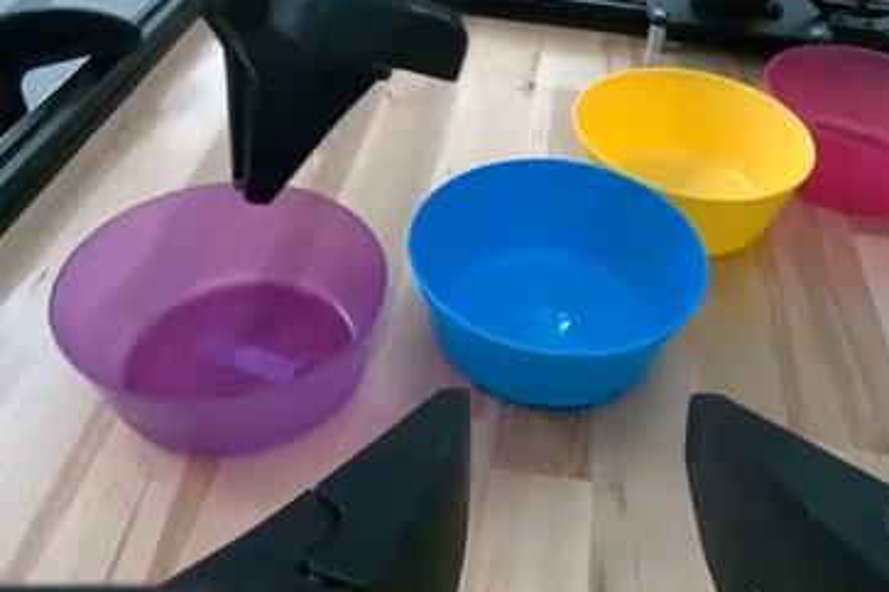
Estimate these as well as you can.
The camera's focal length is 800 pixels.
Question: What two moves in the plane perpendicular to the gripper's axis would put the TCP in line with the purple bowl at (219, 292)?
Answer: 5.6 in left and 2.3 in down

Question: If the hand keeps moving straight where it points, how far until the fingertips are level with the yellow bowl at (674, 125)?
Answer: 14.2 in

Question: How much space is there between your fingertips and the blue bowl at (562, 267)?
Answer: 10.5 in

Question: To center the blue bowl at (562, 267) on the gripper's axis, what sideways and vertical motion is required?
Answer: 0.4 in right and 2.2 in down

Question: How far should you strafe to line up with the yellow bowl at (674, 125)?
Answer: 3.1 in right

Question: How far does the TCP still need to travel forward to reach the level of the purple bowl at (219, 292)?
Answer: 9.2 in

